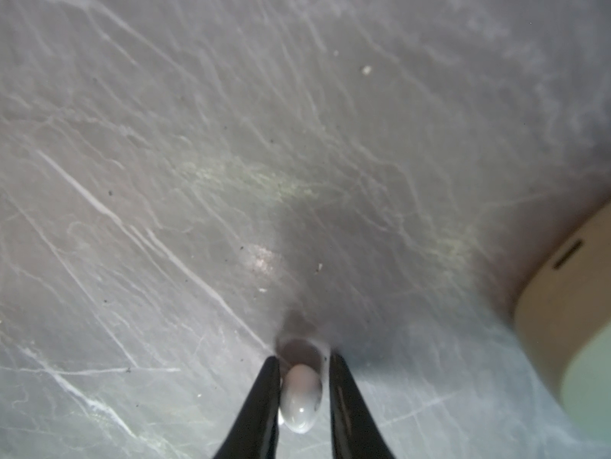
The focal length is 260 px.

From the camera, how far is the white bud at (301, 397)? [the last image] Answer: ~9.0cm
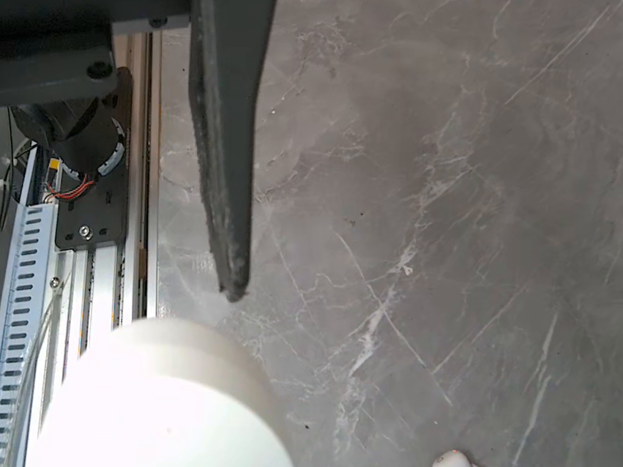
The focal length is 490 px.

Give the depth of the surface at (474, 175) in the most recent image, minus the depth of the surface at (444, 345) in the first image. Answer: 34.8cm
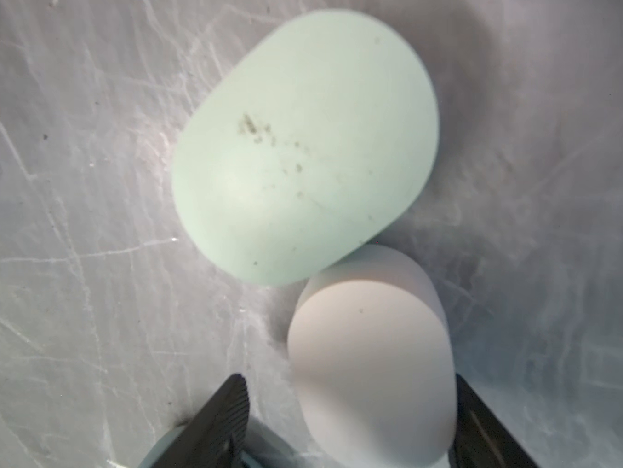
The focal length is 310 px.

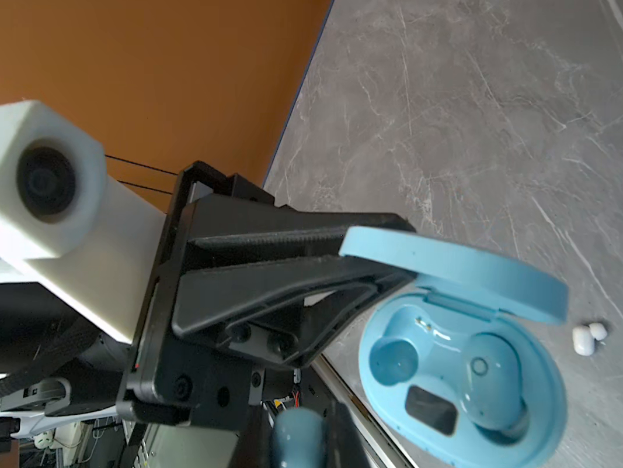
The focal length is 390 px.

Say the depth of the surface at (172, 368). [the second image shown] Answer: ~6.6cm
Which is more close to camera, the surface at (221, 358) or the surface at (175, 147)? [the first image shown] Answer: The surface at (175, 147)
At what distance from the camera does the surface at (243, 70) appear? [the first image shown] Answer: ~6.4cm
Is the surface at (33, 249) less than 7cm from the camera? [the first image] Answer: No
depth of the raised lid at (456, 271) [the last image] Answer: ~8.8cm
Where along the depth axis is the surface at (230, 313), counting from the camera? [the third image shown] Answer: ~11.3cm
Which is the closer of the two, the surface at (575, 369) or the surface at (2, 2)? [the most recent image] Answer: The surface at (575, 369)
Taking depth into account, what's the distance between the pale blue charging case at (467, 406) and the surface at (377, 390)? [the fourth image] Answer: ~2.7cm
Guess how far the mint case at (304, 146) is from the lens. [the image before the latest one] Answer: ~5.8cm
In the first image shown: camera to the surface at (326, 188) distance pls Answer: ~7.3cm
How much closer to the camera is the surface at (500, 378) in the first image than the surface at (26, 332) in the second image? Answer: 29.5cm
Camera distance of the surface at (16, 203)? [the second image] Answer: ~44.3cm
